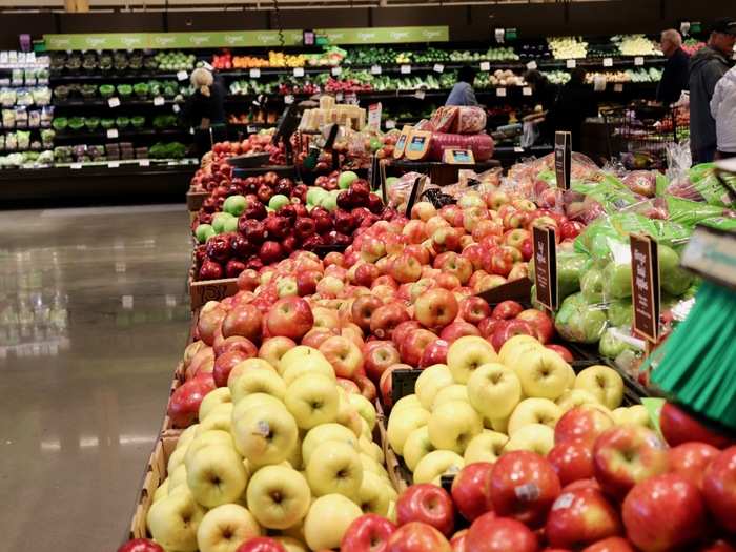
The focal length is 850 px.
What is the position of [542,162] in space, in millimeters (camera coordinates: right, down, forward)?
(947, -618, 4613)

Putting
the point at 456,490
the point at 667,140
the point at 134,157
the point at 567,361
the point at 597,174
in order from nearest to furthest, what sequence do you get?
1. the point at 456,490
2. the point at 567,361
3. the point at 597,174
4. the point at 667,140
5. the point at 134,157

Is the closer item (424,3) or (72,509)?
(72,509)

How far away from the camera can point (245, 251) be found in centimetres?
416

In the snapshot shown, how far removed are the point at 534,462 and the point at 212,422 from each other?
0.82 m

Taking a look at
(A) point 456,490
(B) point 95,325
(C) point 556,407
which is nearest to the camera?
(A) point 456,490

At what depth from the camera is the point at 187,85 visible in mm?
12414

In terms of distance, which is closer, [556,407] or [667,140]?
[556,407]

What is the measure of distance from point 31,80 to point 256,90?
3222 millimetres

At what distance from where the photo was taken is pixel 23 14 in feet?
39.7

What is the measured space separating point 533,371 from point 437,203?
7.98 feet

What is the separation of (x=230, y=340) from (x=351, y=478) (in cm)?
97

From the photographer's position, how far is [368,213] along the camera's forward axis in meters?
4.39

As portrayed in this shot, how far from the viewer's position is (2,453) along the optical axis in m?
3.97

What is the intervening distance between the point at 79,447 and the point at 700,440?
3.52 meters

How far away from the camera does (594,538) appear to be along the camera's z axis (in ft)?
3.60

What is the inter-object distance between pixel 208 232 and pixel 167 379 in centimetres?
90

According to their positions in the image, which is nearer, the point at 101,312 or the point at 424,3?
the point at 101,312

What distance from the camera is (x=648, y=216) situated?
107 inches

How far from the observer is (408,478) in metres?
1.88

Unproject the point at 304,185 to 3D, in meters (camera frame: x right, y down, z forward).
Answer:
(-0.42, -0.60, 5.58)

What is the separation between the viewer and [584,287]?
240 cm

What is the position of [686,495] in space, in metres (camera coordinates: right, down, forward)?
(0.36, 0.25, 0.96)
